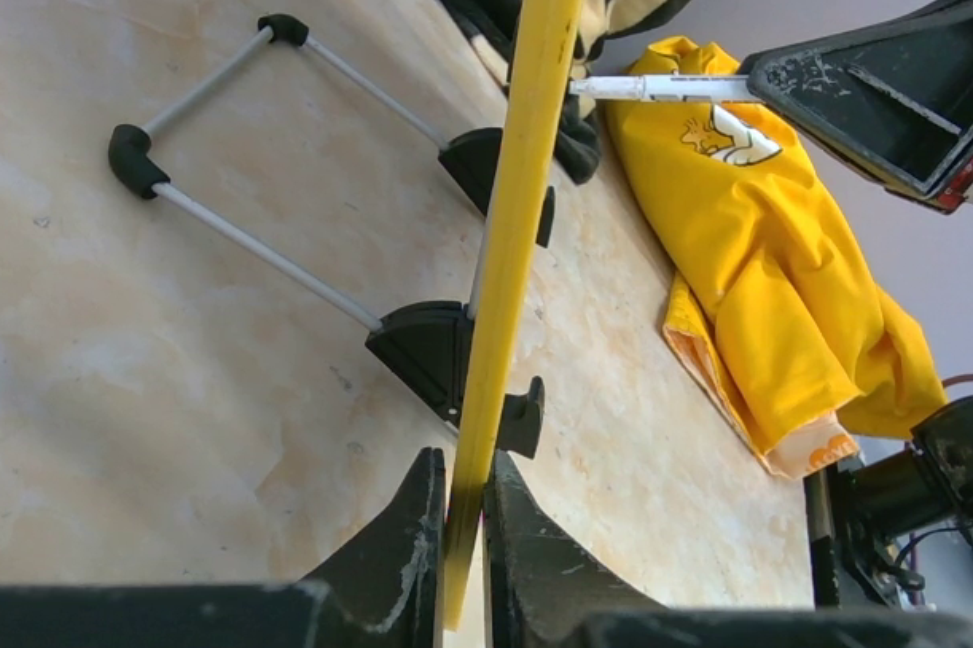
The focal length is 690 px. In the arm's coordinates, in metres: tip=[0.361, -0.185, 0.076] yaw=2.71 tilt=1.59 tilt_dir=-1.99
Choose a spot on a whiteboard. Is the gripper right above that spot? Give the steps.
Whiteboard: at (515, 218)
Spot straight below the gripper: (308, 575)
Gap right in the image ≈ -0.039 m, ignoring height (the point only appears right of the landing spot because of the viewpoint)
Gap up in the image ≈ -0.008 m, ignoring height (the point only appears above the landing spot because of the viewpoint)
Image right, in the arm's axes = (cos(yaw), sin(yaw)) = (cos(2.71), sin(2.71)) = (-0.908, 0.418)
Image up, in the arm's axes = (-sin(yaw), cos(yaw)) = (-0.418, -0.908)
Move = gap right × image right + gap up × image up = -0.039 × (-0.908, 0.418) + (-0.008) × (-0.418, -0.908) = (0.039, -0.009) m
Target = tip + move = (0.361, -0.185) + (0.039, -0.009) = (0.400, -0.194) m
Distance to move = √(0.039² + (-0.009)²) = 0.040 m
Lined up (within 0.02 m)? 0.040 ≥ 0.02, so no
